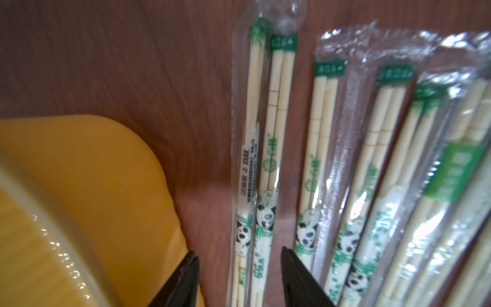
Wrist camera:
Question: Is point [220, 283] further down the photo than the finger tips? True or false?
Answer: True.

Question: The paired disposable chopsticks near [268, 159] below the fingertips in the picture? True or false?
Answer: False.

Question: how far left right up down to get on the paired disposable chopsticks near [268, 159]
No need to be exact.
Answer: Move the gripper 1 cm right and 4 cm up.

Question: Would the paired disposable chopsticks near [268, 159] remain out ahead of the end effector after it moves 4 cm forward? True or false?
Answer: False.

